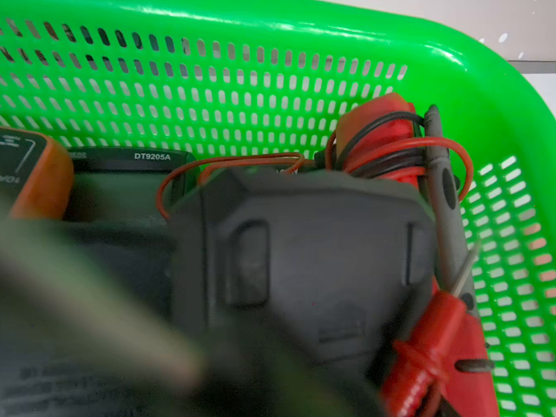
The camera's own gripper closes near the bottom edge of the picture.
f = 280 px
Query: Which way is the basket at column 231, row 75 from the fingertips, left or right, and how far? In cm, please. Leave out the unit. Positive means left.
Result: +4.5
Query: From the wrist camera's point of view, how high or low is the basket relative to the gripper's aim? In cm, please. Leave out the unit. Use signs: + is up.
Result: +9.4
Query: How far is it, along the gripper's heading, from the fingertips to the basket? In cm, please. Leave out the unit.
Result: 11.1
